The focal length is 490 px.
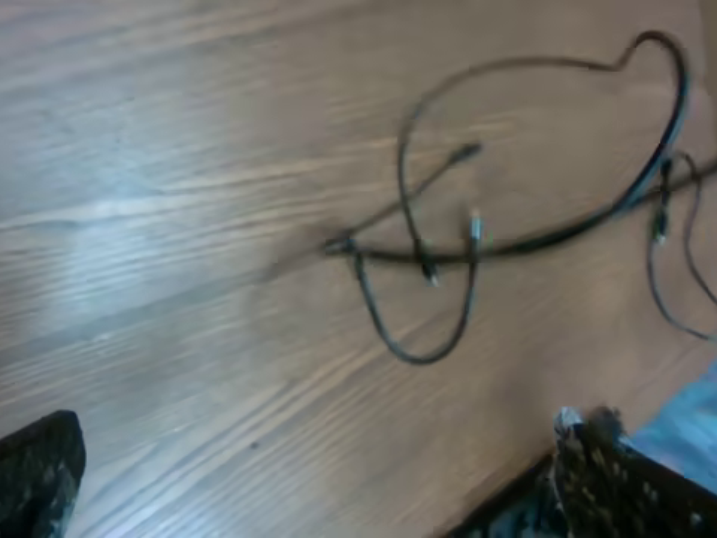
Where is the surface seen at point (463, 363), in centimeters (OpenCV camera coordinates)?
(10.1, 9.2, 47.7)

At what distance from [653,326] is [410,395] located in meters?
0.423

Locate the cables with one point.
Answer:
(423, 354)

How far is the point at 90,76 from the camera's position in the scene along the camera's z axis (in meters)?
0.296

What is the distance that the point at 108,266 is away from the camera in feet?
0.989

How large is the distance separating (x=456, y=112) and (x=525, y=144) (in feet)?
0.334

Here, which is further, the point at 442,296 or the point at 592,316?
the point at 592,316

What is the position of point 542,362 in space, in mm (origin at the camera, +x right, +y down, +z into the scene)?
(201, 102, 544)

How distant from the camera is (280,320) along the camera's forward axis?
0.369 metres

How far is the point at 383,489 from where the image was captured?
42.3 cm

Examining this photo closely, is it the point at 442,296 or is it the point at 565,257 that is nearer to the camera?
the point at 442,296

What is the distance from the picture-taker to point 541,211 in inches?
21.38

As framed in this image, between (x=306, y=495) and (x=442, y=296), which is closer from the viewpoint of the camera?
(x=306, y=495)

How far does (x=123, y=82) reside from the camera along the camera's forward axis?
30.7 centimetres

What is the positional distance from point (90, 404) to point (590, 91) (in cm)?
61.6

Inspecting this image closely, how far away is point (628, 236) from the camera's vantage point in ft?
2.100

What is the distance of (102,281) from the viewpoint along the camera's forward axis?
29.9 centimetres

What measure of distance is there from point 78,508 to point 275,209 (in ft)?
0.781
